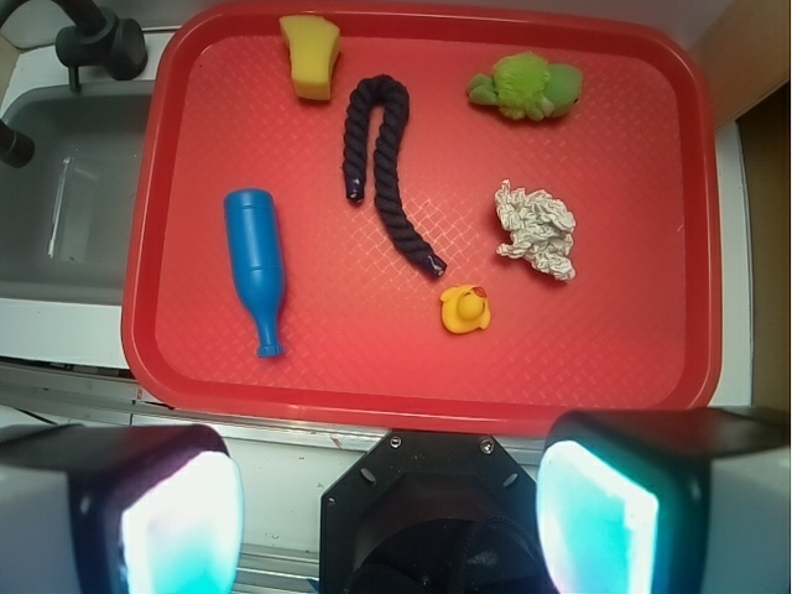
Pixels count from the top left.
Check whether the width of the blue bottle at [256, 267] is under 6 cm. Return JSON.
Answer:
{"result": true}
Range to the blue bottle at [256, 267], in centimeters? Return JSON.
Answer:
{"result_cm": 26.9}
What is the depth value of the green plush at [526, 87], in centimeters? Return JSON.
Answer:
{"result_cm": 27.8}
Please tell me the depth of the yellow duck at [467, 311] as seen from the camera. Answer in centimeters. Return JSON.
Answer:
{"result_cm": 27.7}
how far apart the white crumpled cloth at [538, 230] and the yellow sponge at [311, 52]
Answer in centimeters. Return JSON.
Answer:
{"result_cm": 20.3}
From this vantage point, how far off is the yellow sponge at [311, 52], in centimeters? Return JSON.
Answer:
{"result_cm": 28.5}
